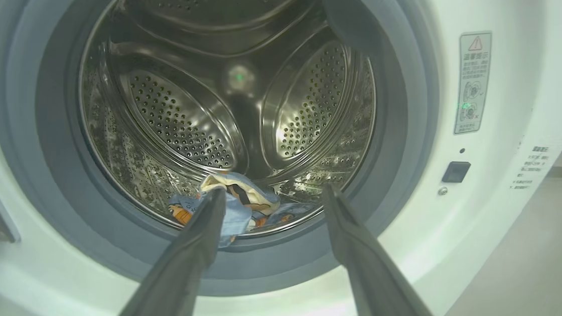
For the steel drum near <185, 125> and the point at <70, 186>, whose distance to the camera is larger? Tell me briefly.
The steel drum near <185, 125>, I'd say.
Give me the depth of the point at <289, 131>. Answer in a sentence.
It's 56.7 centimetres away.
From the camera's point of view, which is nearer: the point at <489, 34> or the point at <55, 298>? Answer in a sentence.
That would be the point at <489, 34>.
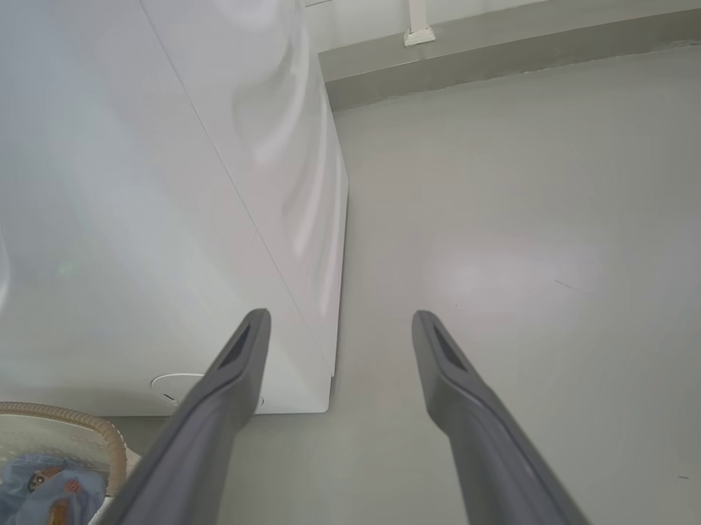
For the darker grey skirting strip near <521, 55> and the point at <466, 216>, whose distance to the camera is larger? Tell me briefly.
The darker grey skirting strip near <521, 55>, I'd say.
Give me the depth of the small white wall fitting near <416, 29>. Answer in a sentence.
It's 92.0 centimetres away.
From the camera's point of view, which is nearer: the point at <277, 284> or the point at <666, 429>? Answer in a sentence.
That would be the point at <277, 284>.
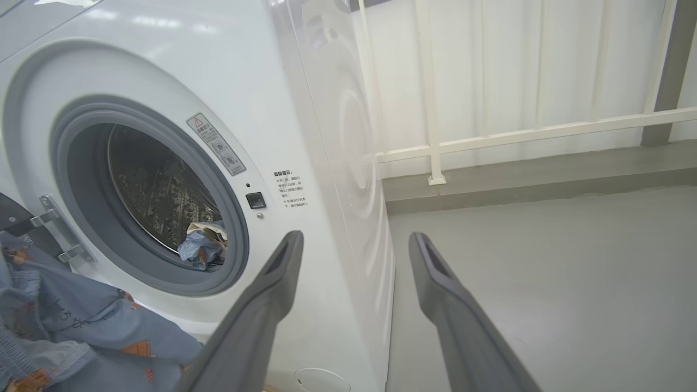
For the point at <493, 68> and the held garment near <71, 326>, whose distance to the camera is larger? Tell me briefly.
The point at <493, 68>, I'd say.
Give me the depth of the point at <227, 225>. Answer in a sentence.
It's 37.7 centimetres away.
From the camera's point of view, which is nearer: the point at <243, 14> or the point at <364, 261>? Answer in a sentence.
That would be the point at <243, 14>.
